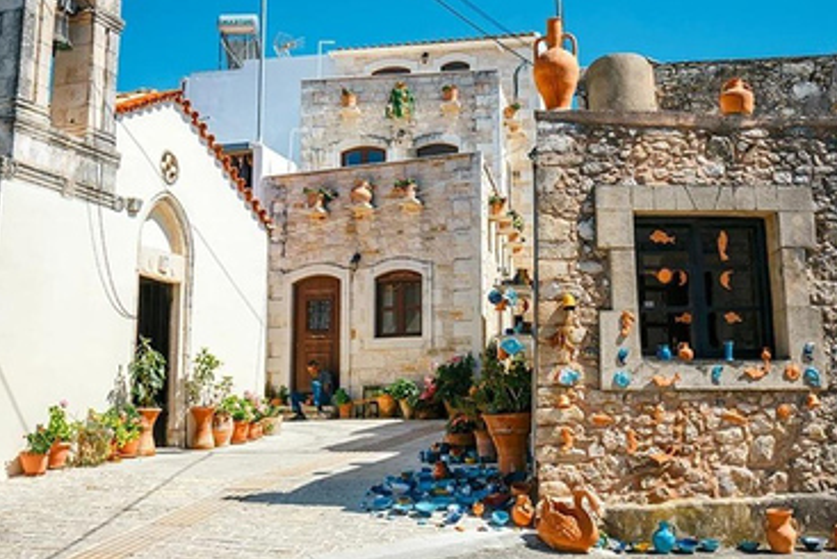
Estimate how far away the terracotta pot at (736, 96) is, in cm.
734.0
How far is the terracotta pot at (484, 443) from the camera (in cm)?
813.7
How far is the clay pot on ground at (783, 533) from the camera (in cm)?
635.2
